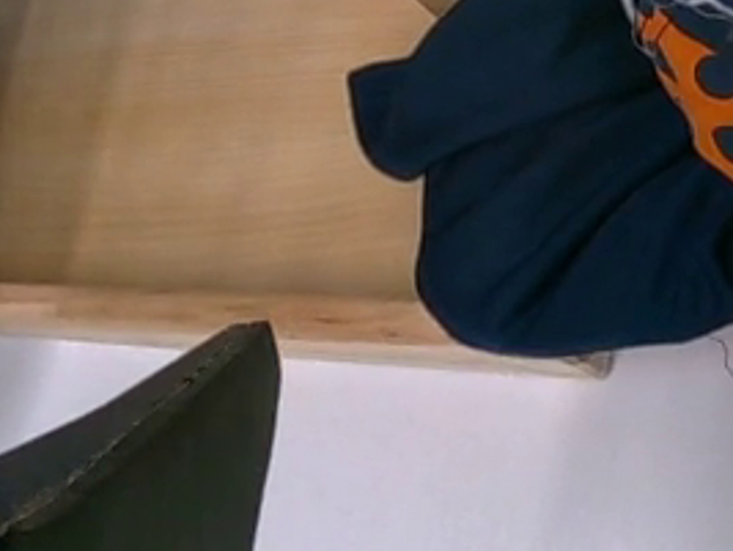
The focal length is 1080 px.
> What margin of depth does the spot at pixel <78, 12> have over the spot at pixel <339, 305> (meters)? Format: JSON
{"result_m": 0.226}
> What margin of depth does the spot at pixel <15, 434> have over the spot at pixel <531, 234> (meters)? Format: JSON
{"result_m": 0.253}
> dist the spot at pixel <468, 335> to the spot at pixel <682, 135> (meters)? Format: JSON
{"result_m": 0.086}
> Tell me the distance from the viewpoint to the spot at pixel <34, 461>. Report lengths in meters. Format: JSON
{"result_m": 0.102}
